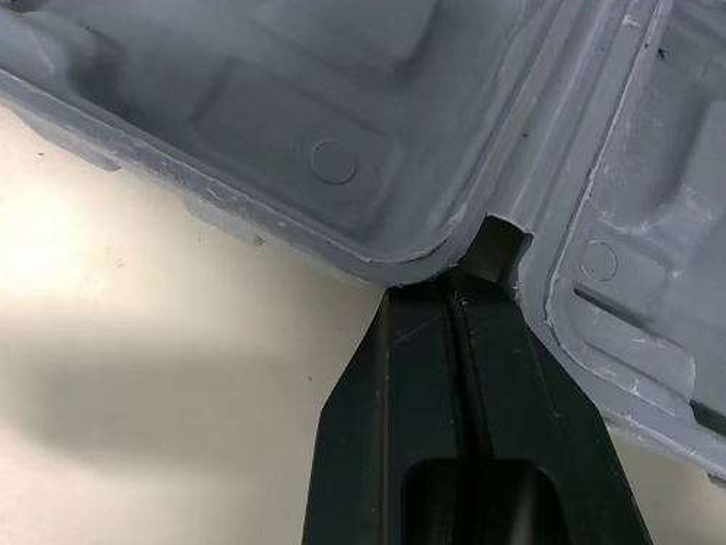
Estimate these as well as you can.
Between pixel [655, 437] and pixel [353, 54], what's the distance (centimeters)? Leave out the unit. 7.9
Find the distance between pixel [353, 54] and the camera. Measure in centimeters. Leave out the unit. 10.0
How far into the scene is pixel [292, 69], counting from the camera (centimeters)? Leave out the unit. 9.9
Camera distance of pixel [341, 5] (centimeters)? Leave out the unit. 10.1
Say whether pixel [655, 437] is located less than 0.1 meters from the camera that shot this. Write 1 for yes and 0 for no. 1
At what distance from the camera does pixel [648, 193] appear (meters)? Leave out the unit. 0.104
